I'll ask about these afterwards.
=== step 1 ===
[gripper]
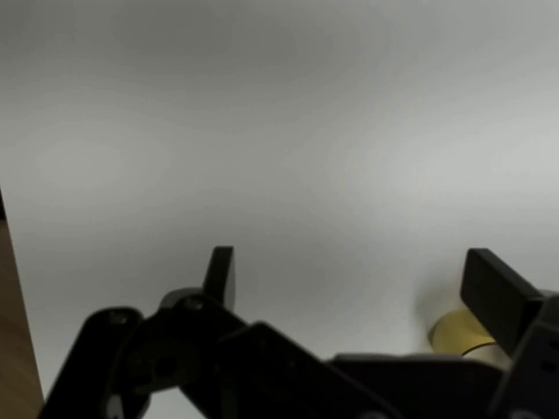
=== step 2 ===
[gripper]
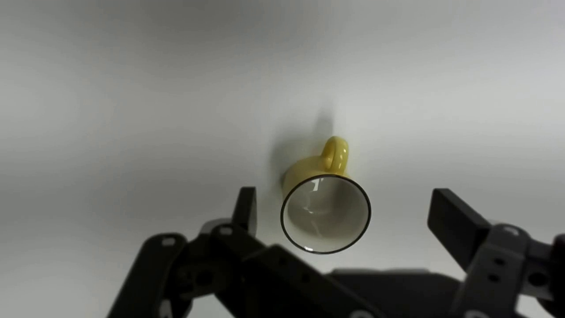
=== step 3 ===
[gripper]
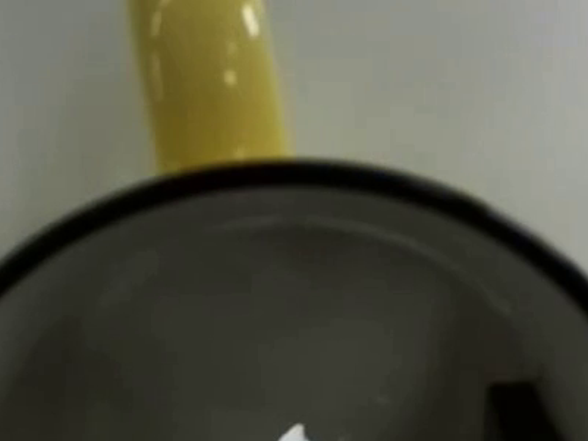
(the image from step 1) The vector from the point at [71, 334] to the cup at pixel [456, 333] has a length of 48.6 centimetres.
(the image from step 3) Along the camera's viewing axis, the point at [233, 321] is 18.3 centimetres out.
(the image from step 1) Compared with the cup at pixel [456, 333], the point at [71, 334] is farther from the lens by 11.6 centimetres.
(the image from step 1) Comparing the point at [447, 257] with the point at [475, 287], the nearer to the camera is the point at [475, 287].
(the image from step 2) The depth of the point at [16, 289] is 46.2 centimetres.
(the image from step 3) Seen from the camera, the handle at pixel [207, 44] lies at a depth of 18.0 centimetres.
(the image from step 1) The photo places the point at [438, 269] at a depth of 49.2 centimetres.
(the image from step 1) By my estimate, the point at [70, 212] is 52.3 centimetres from the camera.
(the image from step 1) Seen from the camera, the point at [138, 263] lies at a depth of 53.2 centimetres.
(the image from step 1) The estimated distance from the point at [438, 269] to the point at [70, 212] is 44.5 centimetres.
